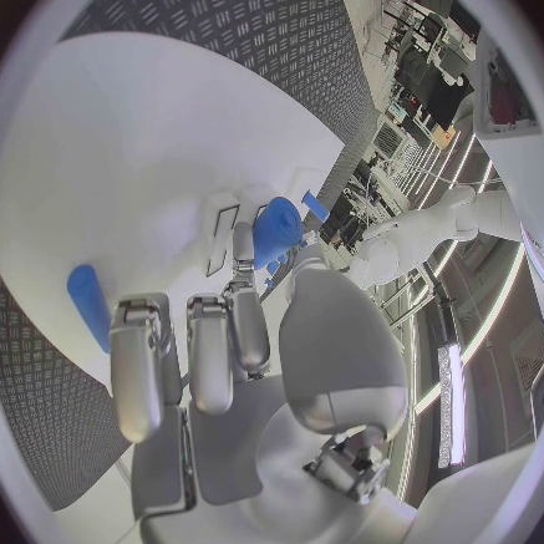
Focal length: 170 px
Give me the depth of the point at (132, 174). Measure in m. Digits only. 0.05
Give me the depth of the point at (382, 264). Measure in m. Digits only. 0.31
Give me the depth of the point at (377, 258). Measure in m. Digits only. 0.31
Give me the depth of the point at (371, 274). Measure in m. Digits only. 0.32
